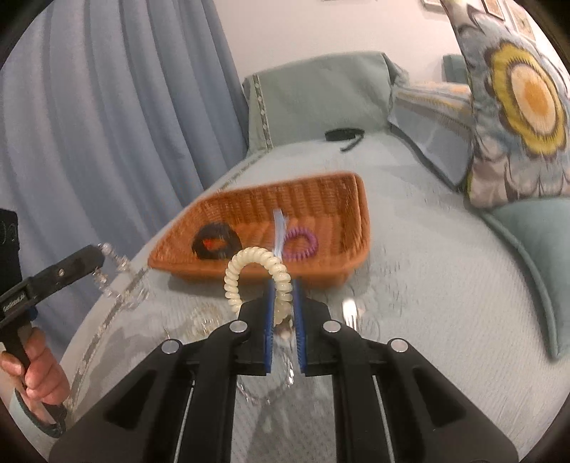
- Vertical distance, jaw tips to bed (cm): 9.0
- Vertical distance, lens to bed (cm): 18.8
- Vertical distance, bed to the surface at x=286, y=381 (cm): 0.0
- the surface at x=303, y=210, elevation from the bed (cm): 2.8
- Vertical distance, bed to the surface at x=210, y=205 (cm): 5.5
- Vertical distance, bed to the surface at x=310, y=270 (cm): 6.3
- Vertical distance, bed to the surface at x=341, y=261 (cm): 6.4
